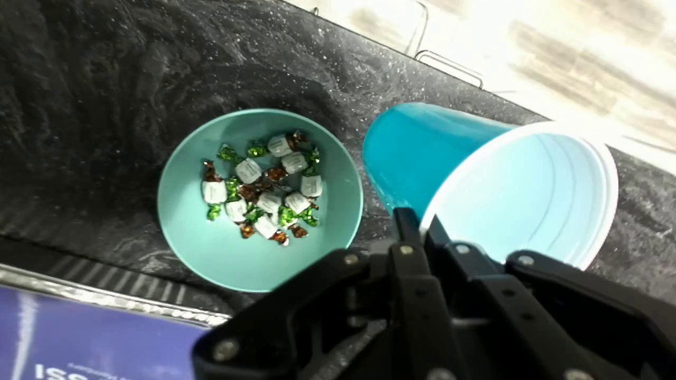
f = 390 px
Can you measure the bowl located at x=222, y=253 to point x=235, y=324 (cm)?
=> 29.7
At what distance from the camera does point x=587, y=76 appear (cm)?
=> 41.3
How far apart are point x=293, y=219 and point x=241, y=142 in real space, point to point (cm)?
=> 9.1
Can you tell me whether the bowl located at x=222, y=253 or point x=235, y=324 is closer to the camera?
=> point x=235, y=324
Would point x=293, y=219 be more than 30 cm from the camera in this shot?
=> Yep.
